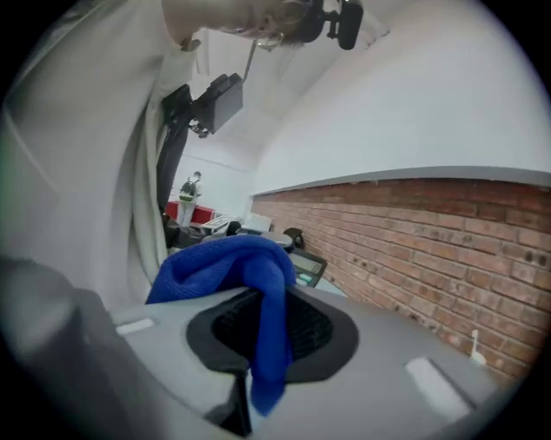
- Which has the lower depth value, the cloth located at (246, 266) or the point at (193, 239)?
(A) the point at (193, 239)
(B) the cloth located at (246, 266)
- B
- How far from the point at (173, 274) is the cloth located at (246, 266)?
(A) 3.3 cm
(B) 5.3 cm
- B
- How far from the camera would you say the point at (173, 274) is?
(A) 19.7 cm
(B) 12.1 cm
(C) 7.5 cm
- C
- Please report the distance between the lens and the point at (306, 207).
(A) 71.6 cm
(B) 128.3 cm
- B
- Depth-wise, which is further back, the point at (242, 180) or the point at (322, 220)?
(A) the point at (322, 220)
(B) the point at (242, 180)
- B
